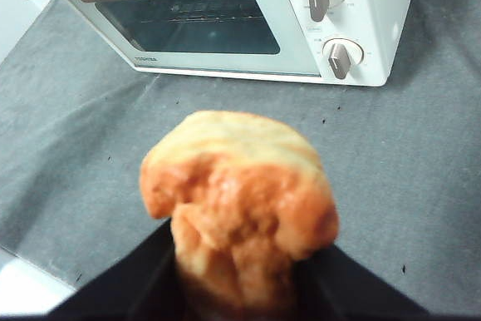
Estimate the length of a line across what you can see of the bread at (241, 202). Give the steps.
True size ~ 5.4 cm
Opposite edges: (200, 111), (289, 308)
Size in pixels = sqrt((289 - 200)**2 + (308 - 111)**2) = 216 px
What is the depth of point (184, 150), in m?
0.09
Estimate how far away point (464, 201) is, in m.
0.31
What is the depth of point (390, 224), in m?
0.32
